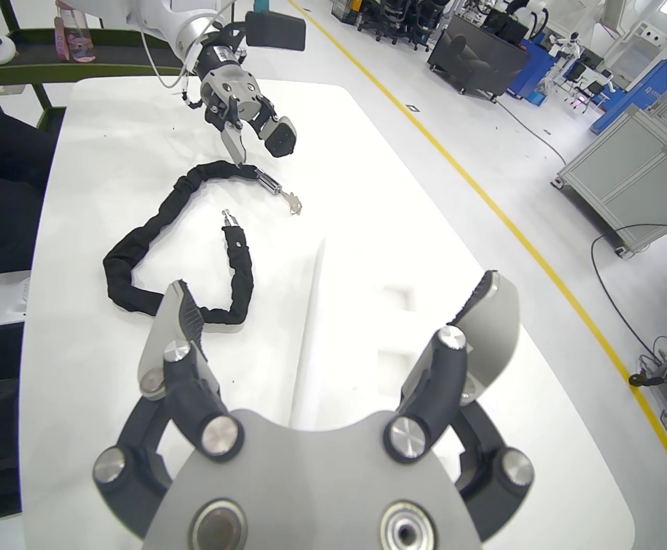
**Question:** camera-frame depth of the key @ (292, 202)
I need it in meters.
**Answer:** 0.39

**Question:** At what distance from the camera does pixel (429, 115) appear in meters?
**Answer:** 2.28

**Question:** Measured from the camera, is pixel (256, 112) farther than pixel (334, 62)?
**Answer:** No.

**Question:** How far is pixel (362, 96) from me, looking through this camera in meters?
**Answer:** 2.15

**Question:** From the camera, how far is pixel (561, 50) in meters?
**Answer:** 3.68

